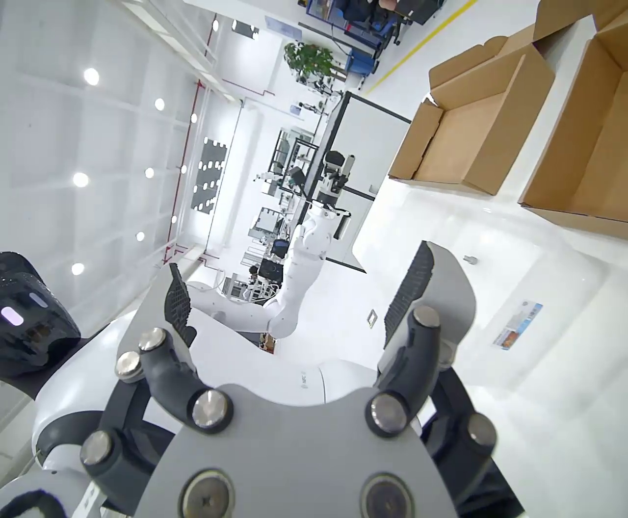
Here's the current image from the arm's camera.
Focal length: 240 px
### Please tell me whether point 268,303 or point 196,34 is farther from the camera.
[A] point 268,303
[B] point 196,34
[B] point 196,34

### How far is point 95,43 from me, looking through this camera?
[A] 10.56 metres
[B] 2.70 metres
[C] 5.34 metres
[B] 2.70 metres

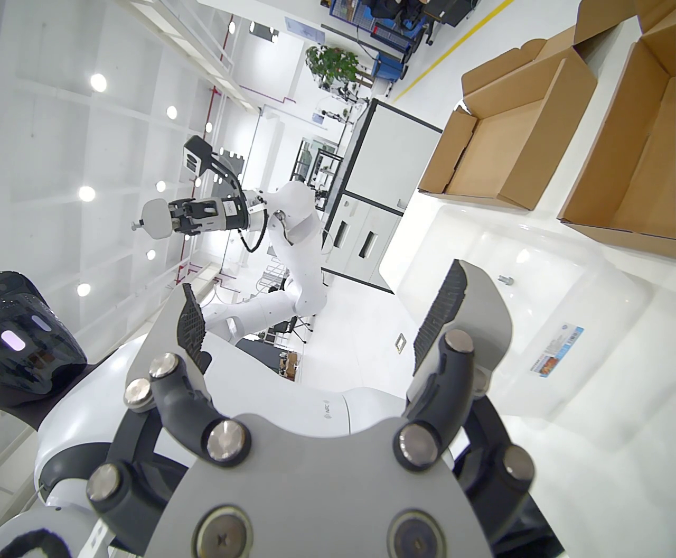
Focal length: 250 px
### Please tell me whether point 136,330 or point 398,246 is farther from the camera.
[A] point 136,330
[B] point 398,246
[A] point 136,330

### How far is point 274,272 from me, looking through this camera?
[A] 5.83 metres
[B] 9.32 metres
[A] 5.83 metres

